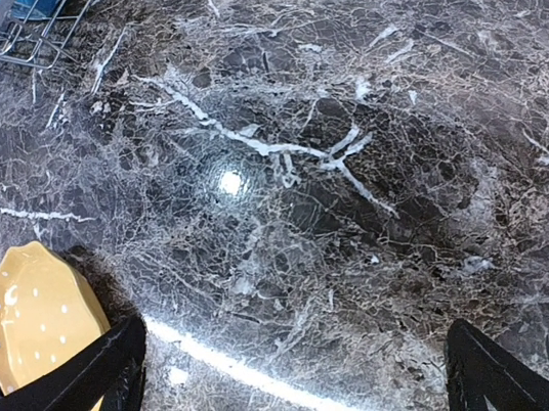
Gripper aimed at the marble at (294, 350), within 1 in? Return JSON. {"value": false}
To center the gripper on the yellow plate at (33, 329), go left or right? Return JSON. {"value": "left"}
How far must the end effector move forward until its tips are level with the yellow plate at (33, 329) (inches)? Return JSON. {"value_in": 3.1}
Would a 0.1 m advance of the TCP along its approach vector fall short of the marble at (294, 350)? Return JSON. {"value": false}
